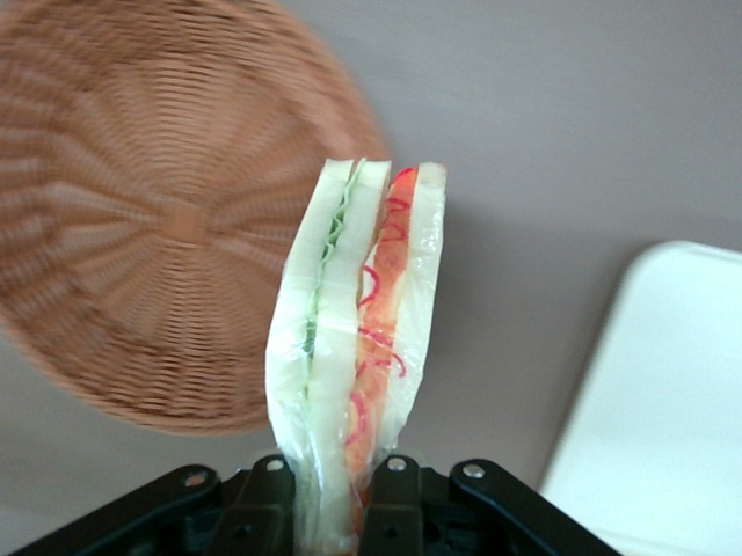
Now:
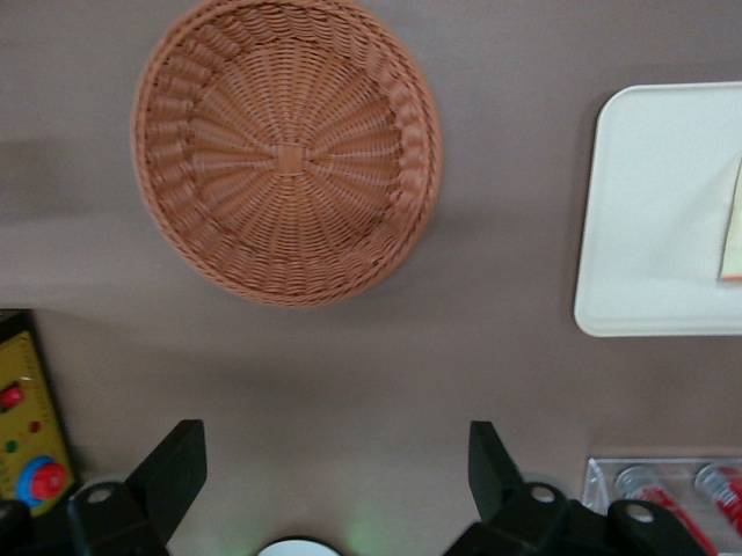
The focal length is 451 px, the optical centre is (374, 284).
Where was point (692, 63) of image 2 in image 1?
out of view
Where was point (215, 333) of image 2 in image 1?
[53, 417]
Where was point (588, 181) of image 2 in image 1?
[599, 351]
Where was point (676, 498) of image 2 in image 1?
out of view
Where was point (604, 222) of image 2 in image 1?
[608, 409]
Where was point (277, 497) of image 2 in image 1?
out of view
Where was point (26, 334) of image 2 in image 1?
out of view
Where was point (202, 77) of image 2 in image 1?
[79, 77]
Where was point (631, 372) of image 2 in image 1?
out of view
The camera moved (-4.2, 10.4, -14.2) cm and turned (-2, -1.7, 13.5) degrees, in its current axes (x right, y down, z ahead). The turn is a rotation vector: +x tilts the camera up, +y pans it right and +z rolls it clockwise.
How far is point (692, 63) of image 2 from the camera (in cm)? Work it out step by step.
In image 1: out of view, so can't triangulate
Depth ≈ 42.5 cm
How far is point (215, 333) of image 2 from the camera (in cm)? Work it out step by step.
In image 1: (53, 417)
Lens distortion: small
Without the rotation = (53, 417) rotated by (2, 1.7, -13.5) degrees = (113, 465)
Disparity in y = 465 − 333 = 132 px
Pixels from centre = 465 − 284 = 181 px
Depth = (focal length × move down − pixels from centre × move ahead) ÷ disparity = (451 × 10.4 − 181 × (-14.2)) ÷ 132 = (4690.4 − (-2570.2)) ÷ 132 = 7260.6 ÷ 132 = 55.0 cm
